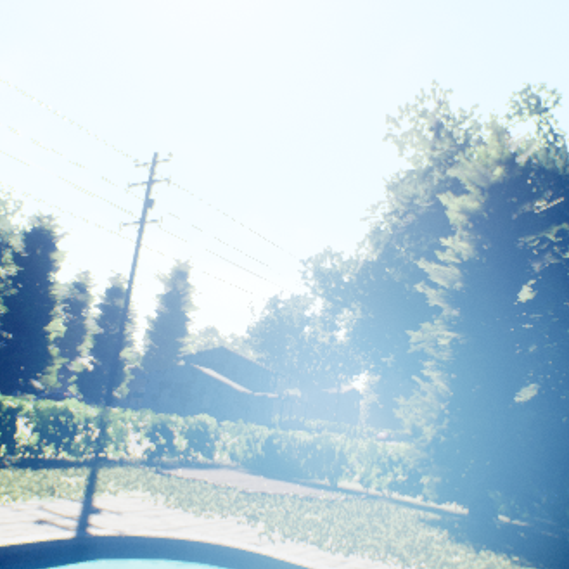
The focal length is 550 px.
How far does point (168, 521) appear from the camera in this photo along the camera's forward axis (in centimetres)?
1078

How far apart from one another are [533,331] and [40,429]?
48.7 feet

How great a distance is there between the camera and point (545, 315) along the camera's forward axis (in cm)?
3500

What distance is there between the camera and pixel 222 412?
60.9 metres

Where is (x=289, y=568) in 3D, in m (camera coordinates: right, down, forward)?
(0.10, 4.70, 8.85)

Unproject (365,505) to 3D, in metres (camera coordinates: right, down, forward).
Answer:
(2.42, 6.58, 15.88)

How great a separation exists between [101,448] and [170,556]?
39.0 feet

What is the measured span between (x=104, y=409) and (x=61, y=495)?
23.4ft

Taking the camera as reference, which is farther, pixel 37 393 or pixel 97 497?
pixel 37 393

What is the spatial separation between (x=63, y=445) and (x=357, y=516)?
33.5ft

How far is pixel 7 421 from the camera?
1656 centimetres

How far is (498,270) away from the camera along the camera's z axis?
51.7ft

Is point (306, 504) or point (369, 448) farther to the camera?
point (369, 448)

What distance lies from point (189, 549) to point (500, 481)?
30.7 feet

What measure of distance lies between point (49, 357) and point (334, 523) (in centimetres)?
3731

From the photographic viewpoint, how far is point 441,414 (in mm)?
17093

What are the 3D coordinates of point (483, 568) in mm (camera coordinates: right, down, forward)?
(3744, 5354, 9971)

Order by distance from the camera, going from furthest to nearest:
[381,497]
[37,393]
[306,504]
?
[37,393]
[381,497]
[306,504]

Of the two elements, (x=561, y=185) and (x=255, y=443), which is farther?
(x=561, y=185)

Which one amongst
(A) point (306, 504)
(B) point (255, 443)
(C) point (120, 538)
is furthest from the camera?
(B) point (255, 443)

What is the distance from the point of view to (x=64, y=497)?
1190cm

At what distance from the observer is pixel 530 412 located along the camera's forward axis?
13975 millimetres

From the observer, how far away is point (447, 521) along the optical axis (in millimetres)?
14631
